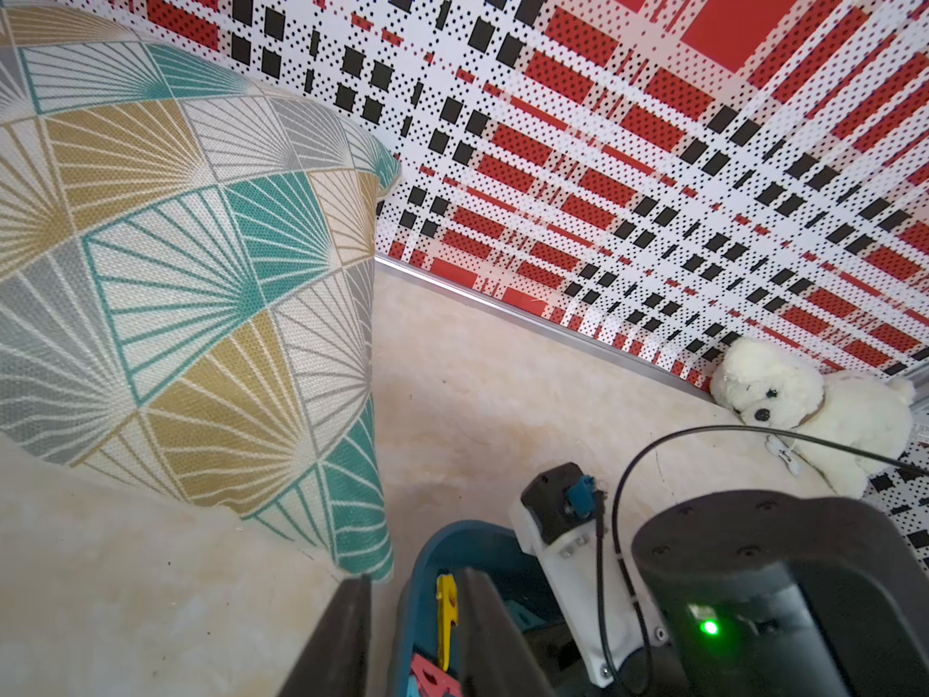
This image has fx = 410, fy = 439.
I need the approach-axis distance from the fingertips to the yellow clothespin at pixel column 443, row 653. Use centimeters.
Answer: 10.5 cm
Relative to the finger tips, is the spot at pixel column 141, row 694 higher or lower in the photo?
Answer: lower
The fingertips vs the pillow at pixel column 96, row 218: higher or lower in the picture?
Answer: lower
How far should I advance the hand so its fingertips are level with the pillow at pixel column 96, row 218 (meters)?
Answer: 0.131 m
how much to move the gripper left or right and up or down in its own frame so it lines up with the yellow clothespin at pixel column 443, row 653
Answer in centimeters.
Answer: 2.3 cm right / 20.4 cm down
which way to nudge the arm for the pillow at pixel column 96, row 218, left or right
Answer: left
